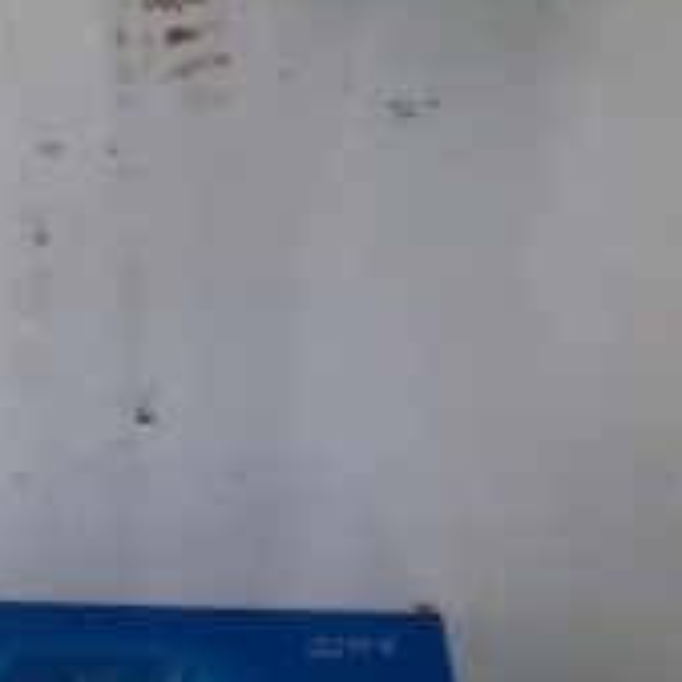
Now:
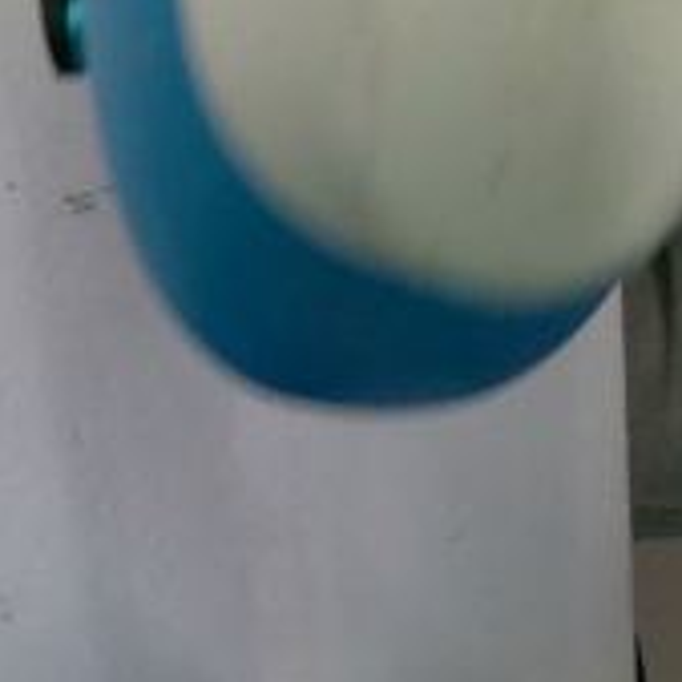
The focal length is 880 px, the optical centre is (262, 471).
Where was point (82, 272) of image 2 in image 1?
[389, 171]
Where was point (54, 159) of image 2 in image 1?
[390, 65]
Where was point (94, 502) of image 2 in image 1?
[346, 384]
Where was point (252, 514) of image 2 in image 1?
[483, 422]
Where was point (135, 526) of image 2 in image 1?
[376, 413]
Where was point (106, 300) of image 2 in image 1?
[404, 200]
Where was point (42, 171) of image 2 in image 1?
[377, 74]
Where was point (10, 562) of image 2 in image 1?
[255, 426]
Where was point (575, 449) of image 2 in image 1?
out of view
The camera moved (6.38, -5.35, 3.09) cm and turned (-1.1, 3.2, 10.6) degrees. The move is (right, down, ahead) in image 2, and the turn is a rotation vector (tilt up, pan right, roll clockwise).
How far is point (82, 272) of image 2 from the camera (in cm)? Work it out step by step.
In image 1: (389, 171)
Lens distortion: small
Corrected for the turn = (389, 171) rotated by (1.1, -3.2, -10.6) degrees = (281, 140)
Parallax in x = 281 − 82 = 199 px
Pixels from centre = 281 − 262 = 19 px
Depth = (focal length × move right − pixels from centre × move ahead) / parallax = (880 × 6.38 − 19 × 3.09) / 199 = (5614.4 − 58.71) / 199 = 5555.69 / 199 = 27.9 cm
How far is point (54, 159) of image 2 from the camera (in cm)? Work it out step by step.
In image 1: (390, 65)
Lens distortion: small
Corrected for the turn = (390, 65) rotated by (1.1, -3.2, -10.6) degrees = (263, 34)
Parallax in x = 263 − 54 = 209 px
Pixels from centre = 263 − 262 = 1 px
Depth = (focal length × move right − pixels from centre × move ahead) / parallax = (880 × 6.38 − 1 × 3.09) / 209 = (5614.4 − 3.09) / 209 = 5611.31 / 209 = 26.8 cm
